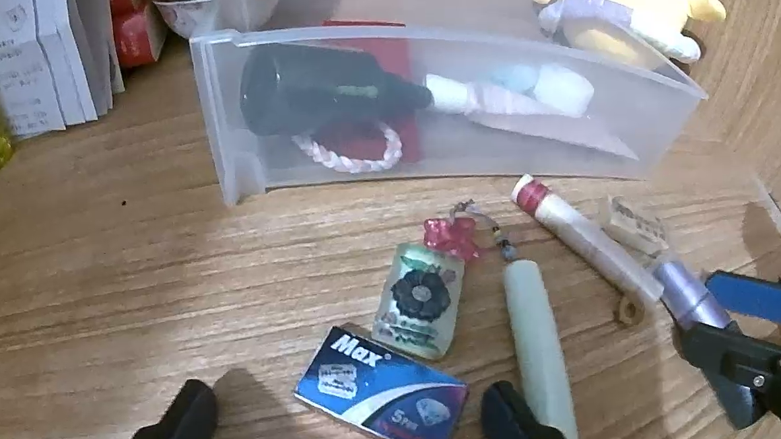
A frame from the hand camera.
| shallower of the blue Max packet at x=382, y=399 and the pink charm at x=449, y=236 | blue Max packet |
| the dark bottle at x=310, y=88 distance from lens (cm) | 13.3 |
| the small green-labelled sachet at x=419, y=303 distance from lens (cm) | 13.1 |
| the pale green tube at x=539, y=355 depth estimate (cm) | 11.8 |
